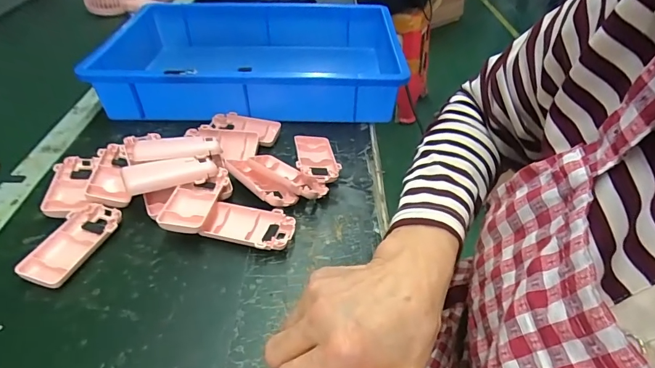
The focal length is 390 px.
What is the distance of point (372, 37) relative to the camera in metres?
0.762

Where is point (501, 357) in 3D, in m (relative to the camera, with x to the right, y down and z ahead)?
(0.091, 0.091, 0.202)

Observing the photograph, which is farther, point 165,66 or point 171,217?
point 165,66

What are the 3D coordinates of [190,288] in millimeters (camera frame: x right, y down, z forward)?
(-127, 96, 360)

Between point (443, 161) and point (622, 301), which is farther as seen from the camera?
point (443, 161)

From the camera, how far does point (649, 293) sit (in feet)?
0.543

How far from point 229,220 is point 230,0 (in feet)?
1.629

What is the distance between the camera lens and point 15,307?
13.30 inches

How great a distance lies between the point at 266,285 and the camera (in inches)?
14.33

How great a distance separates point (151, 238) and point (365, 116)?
0.324m

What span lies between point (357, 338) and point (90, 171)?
416 mm

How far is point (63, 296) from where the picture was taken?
348 millimetres

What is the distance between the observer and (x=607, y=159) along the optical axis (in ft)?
0.652

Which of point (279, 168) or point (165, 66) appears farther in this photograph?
point (165, 66)

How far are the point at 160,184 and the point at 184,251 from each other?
0.077 m

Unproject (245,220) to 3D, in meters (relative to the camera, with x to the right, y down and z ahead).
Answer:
(-0.088, 0.040, 0.422)

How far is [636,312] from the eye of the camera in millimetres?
168

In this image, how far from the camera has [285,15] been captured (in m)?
0.753

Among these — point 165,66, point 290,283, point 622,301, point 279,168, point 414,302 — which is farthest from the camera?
point 165,66

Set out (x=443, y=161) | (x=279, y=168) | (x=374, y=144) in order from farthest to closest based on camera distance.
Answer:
(x=374, y=144) → (x=279, y=168) → (x=443, y=161)

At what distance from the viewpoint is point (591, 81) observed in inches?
8.62

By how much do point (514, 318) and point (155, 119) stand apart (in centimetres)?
52.6

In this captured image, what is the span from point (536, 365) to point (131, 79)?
1.734 ft
